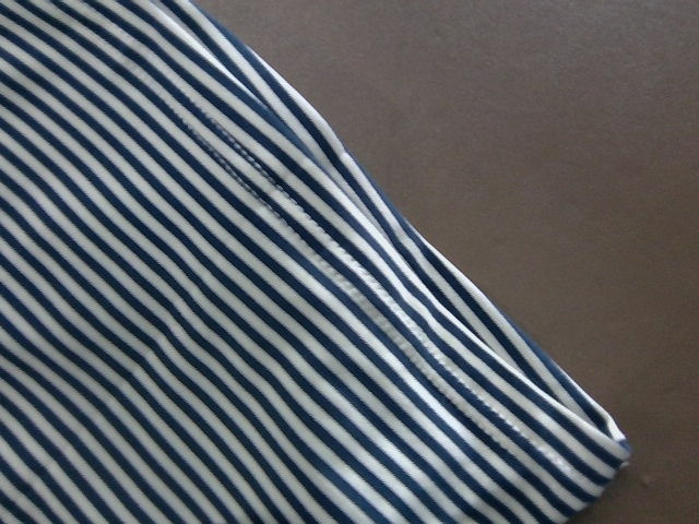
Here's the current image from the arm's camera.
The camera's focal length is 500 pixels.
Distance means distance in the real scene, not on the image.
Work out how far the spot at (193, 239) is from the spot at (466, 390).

0.095 meters.

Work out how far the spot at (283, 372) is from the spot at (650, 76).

0.155 meters.

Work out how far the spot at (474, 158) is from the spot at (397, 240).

0.039 meters.

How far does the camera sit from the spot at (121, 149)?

0.161 meters.

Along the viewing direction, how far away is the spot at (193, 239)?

0.156 meters.

